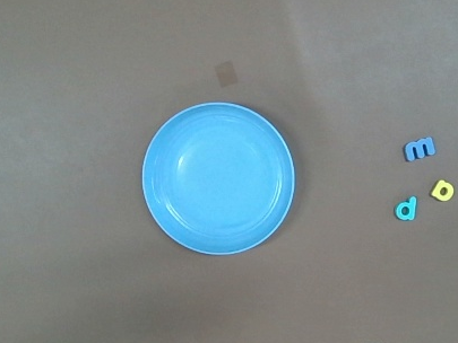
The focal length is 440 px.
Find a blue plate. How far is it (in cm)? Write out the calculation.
Pixel: (218, 173)
Edge pixels: (164, 124), (272, 232)
Apparent size = √((272 - 164)² + (232 - 124)²) = 153 px
True size ≈ 19.7 cm
Distance = focal length × true size / apparent size = 440 × 19.7 / 153 = 56.7 cm
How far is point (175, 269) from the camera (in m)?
0.604
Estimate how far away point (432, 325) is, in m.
0.601
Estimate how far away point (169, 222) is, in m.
0.580
